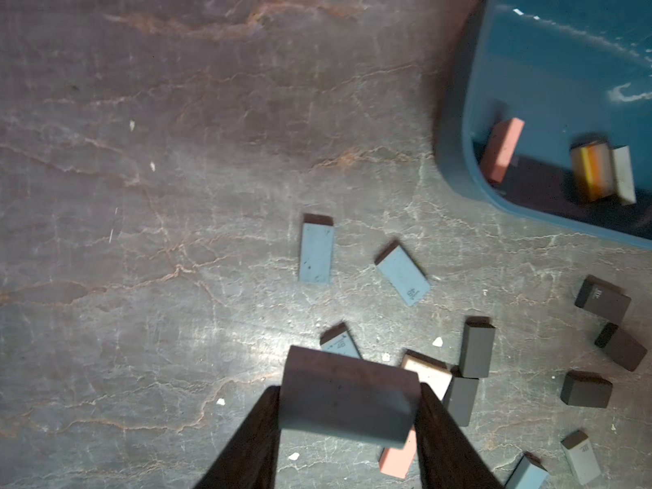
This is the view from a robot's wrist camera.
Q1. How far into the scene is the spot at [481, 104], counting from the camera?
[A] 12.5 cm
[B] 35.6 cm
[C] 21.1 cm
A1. [C] 21.1 cm

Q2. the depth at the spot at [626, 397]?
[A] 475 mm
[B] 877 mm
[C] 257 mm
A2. [C] 257 mm

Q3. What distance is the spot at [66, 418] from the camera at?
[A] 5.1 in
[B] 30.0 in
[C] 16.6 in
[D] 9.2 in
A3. [D] 9.2 in

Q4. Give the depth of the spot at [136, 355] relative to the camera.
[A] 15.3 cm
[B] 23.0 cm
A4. [B] 23.0 cm

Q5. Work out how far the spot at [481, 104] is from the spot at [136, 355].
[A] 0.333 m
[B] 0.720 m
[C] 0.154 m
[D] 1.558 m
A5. [A] 0.333 m

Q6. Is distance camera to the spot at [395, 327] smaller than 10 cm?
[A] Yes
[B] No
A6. [B] No

